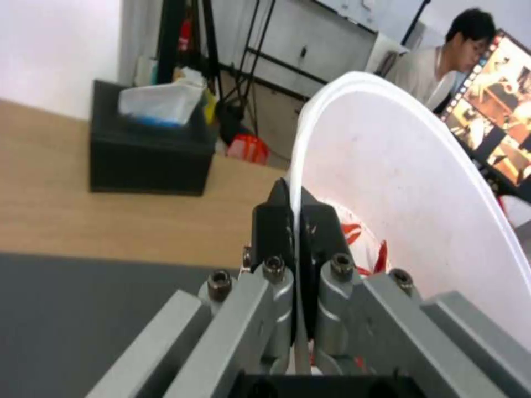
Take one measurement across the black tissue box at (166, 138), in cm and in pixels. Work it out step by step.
Physical size ≈ 20.6 cm
Endpoints: (90, 135), (215, 140)
Size in pixels = sqrt((215 - 90)^2 + (140 - 135)^2) = 125 px
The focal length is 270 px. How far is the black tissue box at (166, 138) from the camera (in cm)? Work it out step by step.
Depth = focal length * physical size / size in pixels = 270 * 20.6 / 125 = 44.5 cm
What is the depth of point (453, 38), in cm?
170.0
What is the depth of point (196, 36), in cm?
237.5
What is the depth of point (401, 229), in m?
0.227
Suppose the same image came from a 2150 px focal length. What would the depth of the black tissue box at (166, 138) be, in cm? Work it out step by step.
Depth = focal length * physical size / size in pixels = 2150 * 20.6 / 125 = 354.3 cm
